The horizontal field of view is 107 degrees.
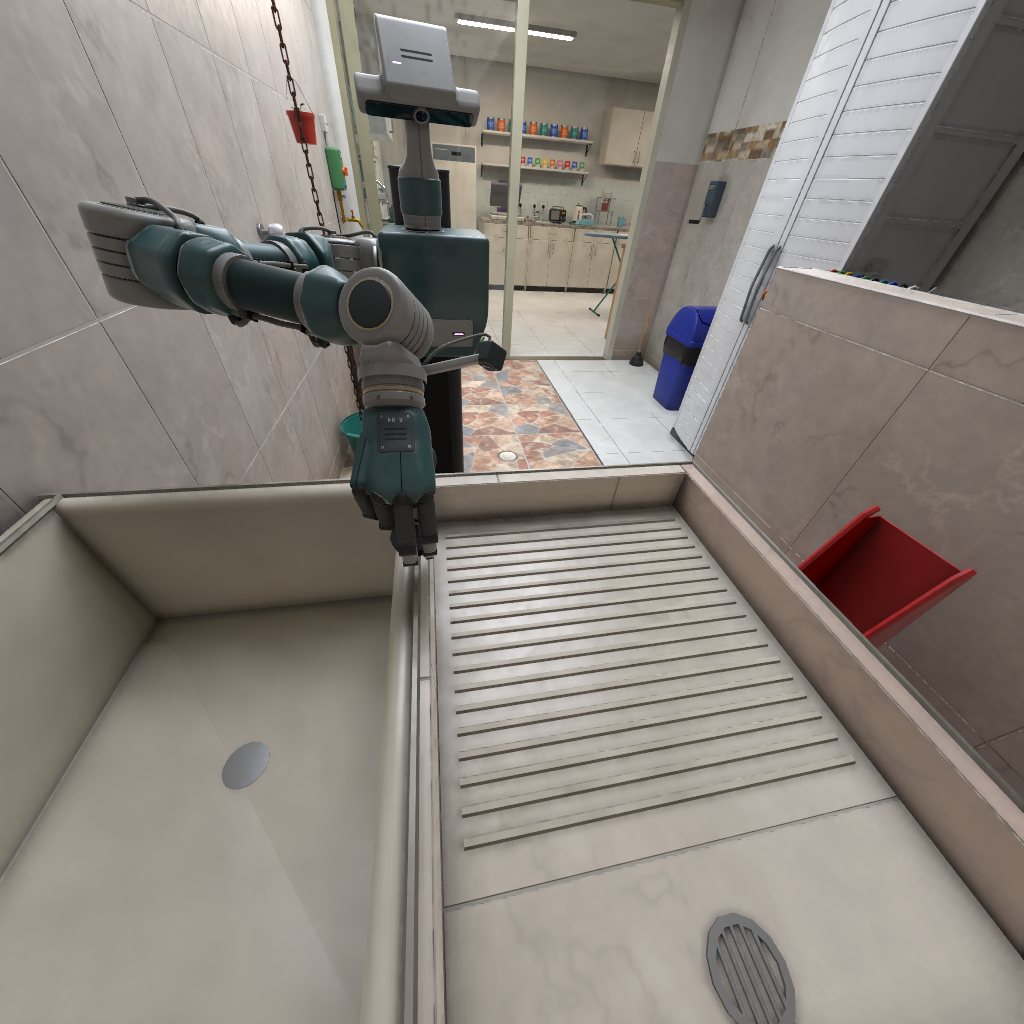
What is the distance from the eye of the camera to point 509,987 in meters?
0.264

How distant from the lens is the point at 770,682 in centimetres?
44.5

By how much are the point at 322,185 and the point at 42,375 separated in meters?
2.250

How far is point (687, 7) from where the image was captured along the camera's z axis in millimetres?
2320

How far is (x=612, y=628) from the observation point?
0.490 meters

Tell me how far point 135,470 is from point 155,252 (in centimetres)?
48.2

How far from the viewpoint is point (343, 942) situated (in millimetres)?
395

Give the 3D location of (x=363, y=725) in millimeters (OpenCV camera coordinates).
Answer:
(-219, 314, 553)

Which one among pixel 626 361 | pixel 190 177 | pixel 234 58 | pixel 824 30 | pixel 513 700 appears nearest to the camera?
pixel 513 700

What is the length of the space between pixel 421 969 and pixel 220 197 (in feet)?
5.150

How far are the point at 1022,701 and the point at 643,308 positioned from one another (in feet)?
11.862

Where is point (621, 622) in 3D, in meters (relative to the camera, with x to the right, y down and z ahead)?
(0.145, 0.147, 0.498)

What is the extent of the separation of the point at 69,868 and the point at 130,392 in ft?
2.282

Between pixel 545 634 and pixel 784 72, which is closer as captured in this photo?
pixel 545 634

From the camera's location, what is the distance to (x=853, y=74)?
4.307 feet

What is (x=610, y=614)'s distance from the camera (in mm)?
502

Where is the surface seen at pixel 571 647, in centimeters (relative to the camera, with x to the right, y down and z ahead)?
(7.4, 16.8, 46.6)

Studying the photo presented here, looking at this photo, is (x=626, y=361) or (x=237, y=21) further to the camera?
(x=626, y=361)

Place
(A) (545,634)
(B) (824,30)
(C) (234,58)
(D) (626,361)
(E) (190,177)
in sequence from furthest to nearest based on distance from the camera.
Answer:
(D) (626,361)
(B) (824,30)
(C) (234,58)
(E) (190,177)
(A) (545,634)

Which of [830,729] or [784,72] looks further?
[784,72]

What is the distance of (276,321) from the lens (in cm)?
40.0

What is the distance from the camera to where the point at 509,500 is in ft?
2.043

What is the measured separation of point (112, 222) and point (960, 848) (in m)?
0.985
